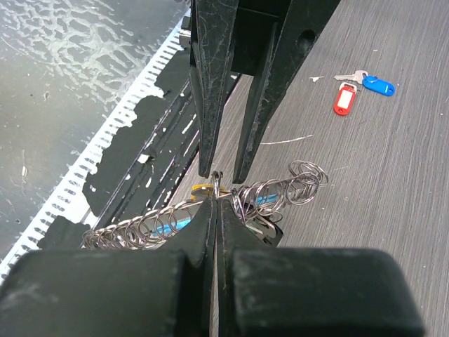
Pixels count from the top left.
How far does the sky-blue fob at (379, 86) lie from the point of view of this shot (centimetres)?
approx. 40.6 cm
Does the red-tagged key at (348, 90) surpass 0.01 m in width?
yes
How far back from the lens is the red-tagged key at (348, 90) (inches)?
approx. 15.7 in
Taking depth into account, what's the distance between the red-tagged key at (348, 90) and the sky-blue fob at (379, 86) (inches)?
approx. 2.1 in
